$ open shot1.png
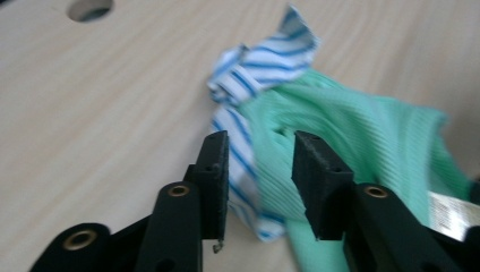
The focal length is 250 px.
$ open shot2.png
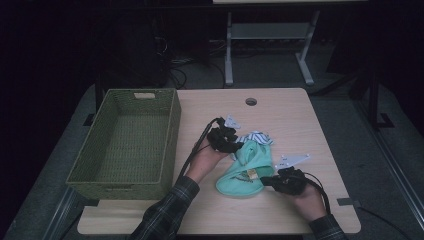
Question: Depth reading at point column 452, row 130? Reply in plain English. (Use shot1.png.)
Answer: The camera sees point column 452, row 130 at a depth of 193 millimetres.

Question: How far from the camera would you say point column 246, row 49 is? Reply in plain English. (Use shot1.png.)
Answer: Point column 246, row 49 appears at a camera distance of 184 millimetres.

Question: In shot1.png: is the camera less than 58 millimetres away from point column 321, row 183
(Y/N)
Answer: N

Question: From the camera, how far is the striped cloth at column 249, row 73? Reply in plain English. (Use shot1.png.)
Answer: From the look of it, the striped cloth at column 249, row 73 is 168 millimetres from the camera.

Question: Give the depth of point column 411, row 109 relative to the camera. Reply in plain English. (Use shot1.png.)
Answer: Along the camera's viewing axis, point column 411, row 109 is 151 millimetres out.

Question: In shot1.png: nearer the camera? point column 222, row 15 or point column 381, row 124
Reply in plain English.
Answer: Between point column 222, row 15 and point column 381, row 124, the one that comes first in depth is point column 381, row 124.

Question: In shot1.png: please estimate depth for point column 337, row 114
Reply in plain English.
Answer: From the look of it, point column 337, row 114 is 150 millimetres from the camera.

